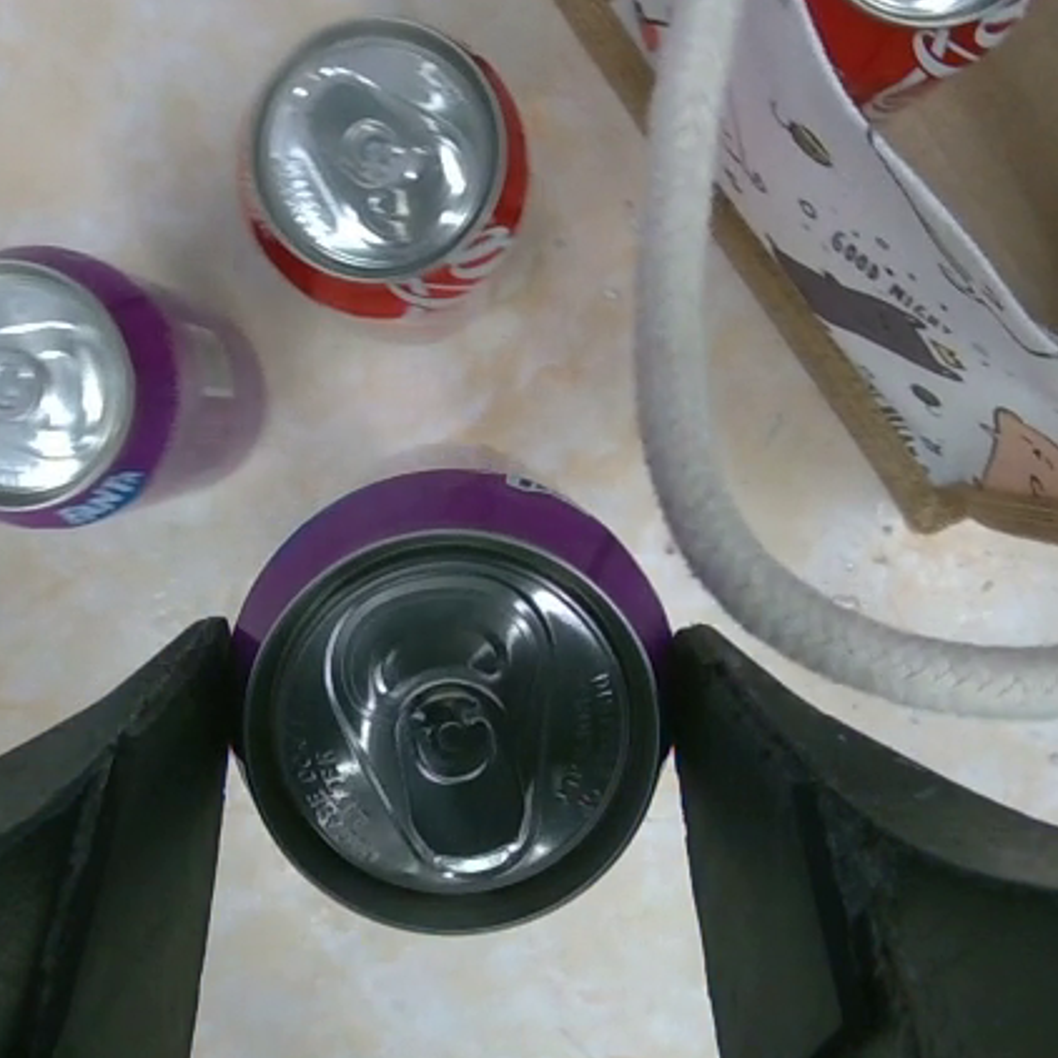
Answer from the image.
the red can z-depth: 20.3 cm
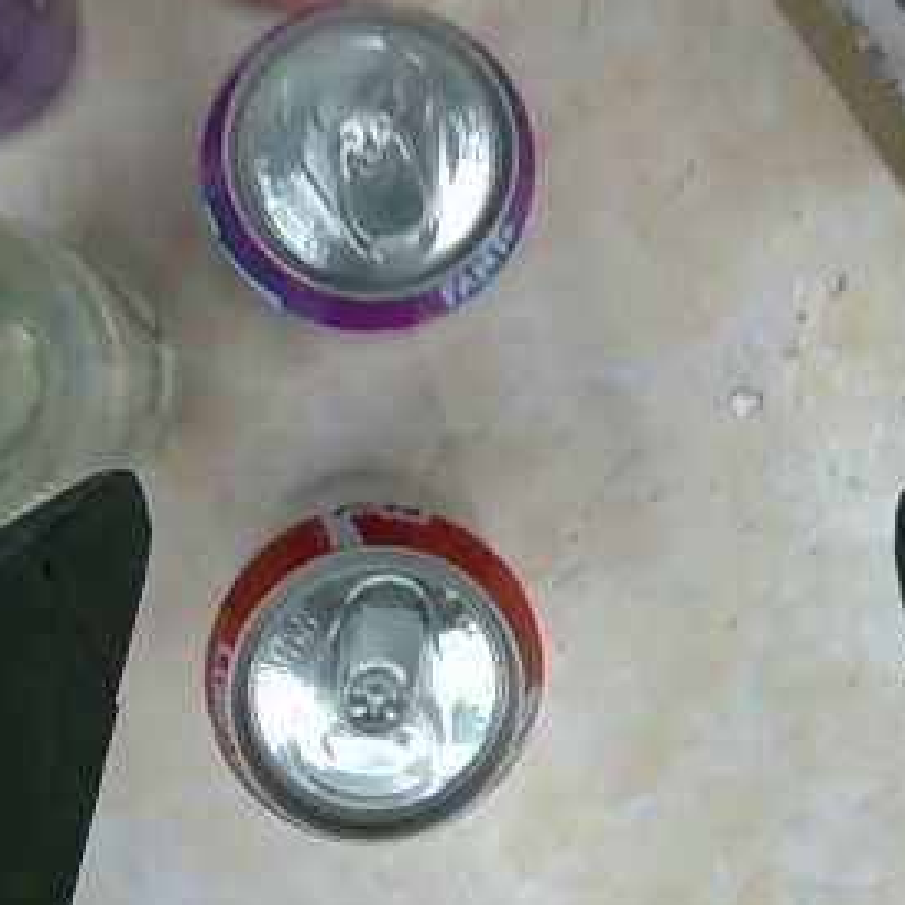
the purple can z-depth: 23.8 cm
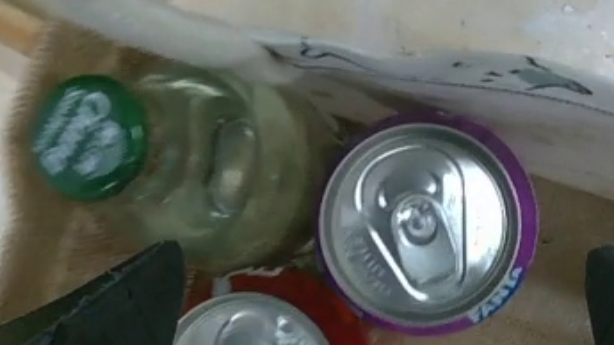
the purple can z-depth: 18.6 cm
